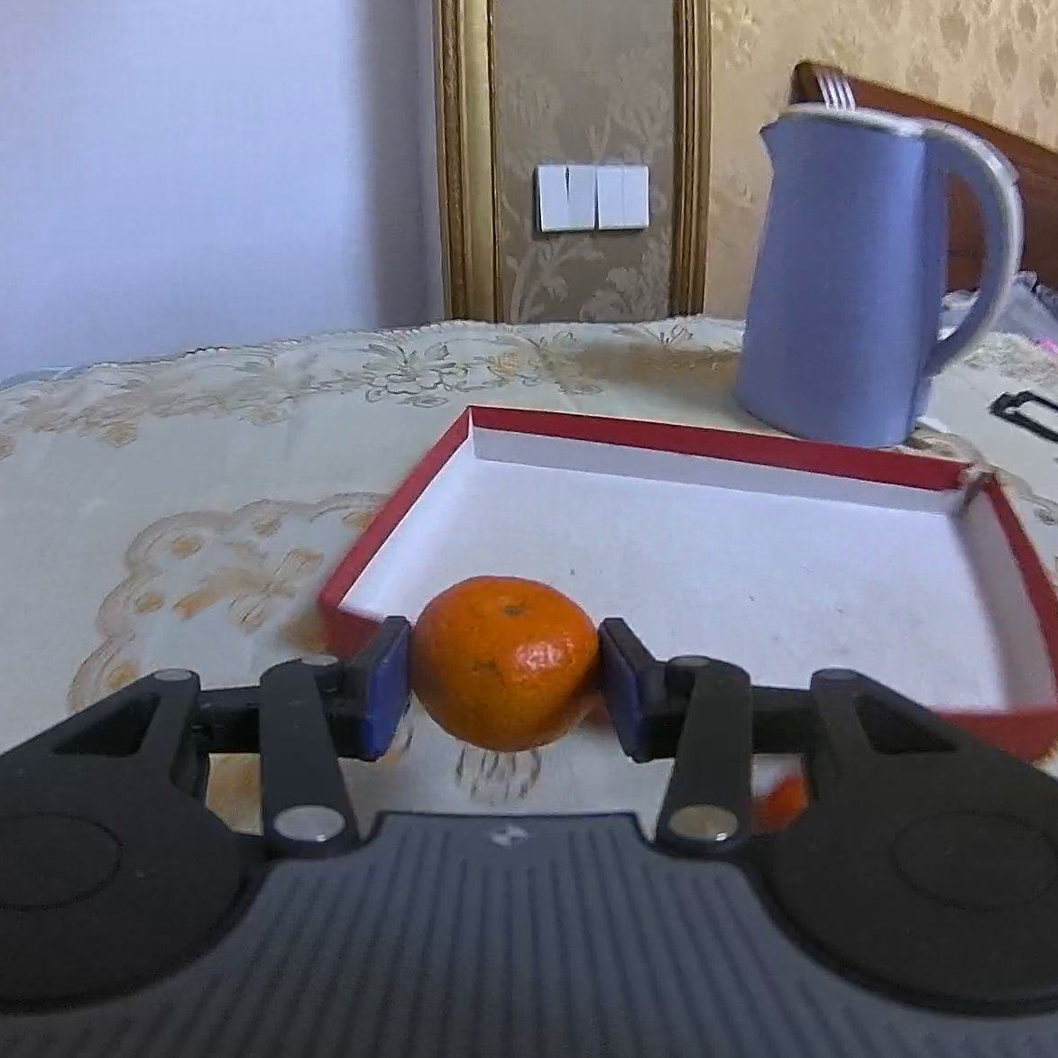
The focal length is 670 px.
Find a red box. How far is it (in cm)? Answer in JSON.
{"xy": [1018, 556], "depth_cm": 26.7}
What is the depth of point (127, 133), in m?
0.705
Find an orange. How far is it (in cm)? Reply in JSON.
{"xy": [506, 676], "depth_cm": 12.2}
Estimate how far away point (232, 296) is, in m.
0.858
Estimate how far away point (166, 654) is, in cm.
26.6
